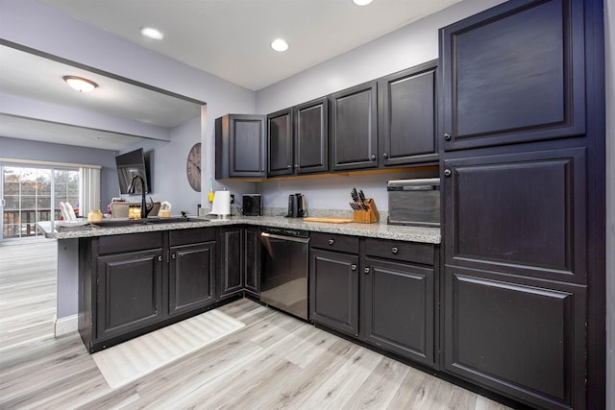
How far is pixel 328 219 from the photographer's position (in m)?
2.58

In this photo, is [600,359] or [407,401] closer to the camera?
[600,359]

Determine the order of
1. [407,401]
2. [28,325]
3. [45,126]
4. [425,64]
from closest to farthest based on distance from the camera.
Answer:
[407,401]
[425,64]
[28,325]
[45,126]

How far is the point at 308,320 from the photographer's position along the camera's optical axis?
231 centimetres

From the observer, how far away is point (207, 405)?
1.42 meters

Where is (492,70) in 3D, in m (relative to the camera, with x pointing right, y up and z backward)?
(1.01, 0.73, -1.41)

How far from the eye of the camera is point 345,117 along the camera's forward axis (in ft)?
7.82

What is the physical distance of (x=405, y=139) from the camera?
80.2 inches

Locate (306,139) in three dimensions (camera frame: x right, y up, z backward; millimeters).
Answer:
(-15, 687, -2707)

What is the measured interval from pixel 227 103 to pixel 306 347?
2995 millimetres

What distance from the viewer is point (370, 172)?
2.39m

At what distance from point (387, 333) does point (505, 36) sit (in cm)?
191

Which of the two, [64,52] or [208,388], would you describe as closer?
[208,388]

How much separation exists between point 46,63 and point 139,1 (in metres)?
1.98

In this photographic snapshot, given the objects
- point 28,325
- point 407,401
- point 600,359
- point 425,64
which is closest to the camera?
point 600,359

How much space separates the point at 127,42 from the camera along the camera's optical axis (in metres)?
2.50

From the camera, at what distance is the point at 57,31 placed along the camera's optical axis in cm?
210

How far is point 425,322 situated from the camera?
64.1 inches

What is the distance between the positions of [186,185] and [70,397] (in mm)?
4253

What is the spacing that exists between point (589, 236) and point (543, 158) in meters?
0.40

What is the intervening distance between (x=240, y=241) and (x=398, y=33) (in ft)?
8.49

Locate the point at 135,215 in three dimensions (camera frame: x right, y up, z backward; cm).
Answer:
(-193, -12, -288)

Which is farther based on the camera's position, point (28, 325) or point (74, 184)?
point (74, 184)
